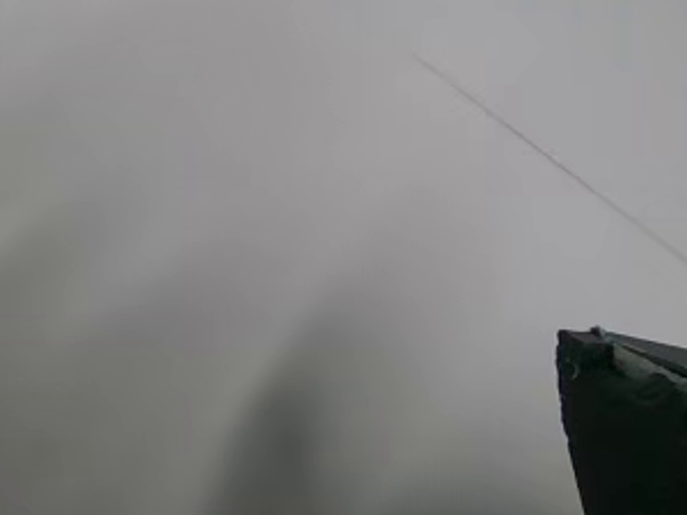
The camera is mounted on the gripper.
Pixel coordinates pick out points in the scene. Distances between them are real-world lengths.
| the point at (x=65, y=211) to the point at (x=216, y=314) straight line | 3.8 cm |
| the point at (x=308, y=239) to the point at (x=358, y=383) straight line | 3.6 cm |
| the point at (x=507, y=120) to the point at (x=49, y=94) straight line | 14.3 cm |
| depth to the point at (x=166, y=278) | 18.3 cm |
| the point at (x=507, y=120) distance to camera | 28.1 cm |
